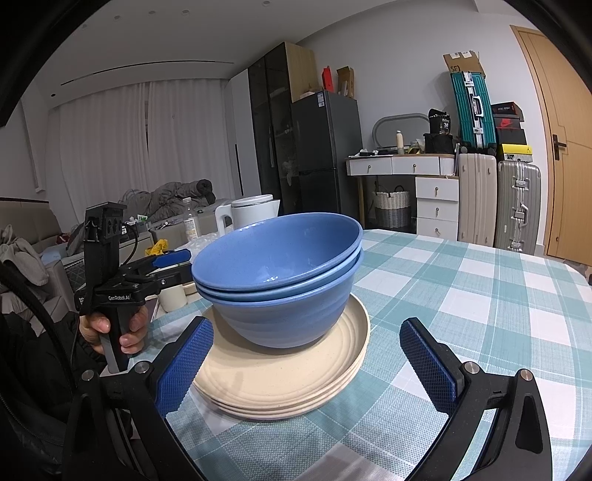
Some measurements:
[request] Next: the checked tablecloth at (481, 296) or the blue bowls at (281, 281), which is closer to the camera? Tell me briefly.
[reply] The blue bowls is closer to the camera.
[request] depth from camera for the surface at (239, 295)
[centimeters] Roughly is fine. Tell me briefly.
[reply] About 17 cm.
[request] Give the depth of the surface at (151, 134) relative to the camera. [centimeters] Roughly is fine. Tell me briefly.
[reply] About 238 cm from the camera.
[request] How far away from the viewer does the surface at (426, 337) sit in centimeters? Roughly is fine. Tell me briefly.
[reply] Roughly 8 cm from the viewpoint.
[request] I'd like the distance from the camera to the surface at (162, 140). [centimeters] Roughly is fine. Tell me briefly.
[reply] The camera is 253 cm from the surface at (162, 140).
